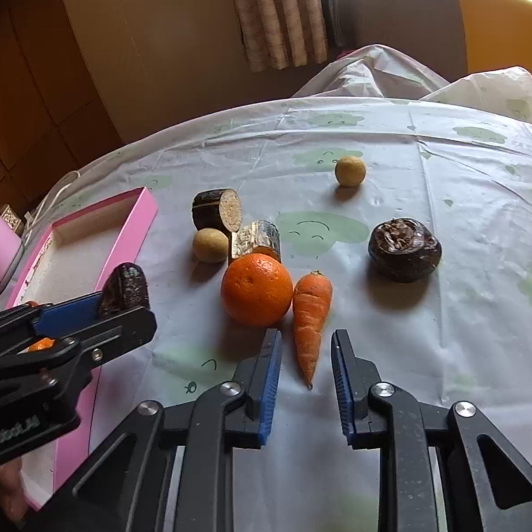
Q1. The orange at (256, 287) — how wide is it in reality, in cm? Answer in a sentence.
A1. The orange at (256, 287) is approximately 3.7 centimeters in width.

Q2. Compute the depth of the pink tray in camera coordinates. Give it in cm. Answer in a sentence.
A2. The camera is separated from the pink tray by 23.5 centimeters.

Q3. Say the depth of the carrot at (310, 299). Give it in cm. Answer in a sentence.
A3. The carrot at (310, 299) is at a depth of 13.7 centimeters.

